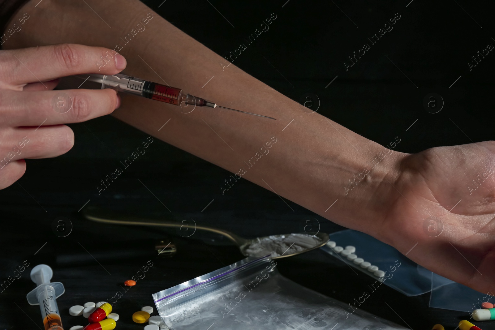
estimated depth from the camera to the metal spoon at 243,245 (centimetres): 44
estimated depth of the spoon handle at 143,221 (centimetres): 47
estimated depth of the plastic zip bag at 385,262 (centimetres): 43
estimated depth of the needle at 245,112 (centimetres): 38
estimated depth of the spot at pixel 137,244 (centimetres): 44
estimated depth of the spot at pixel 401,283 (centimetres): 40
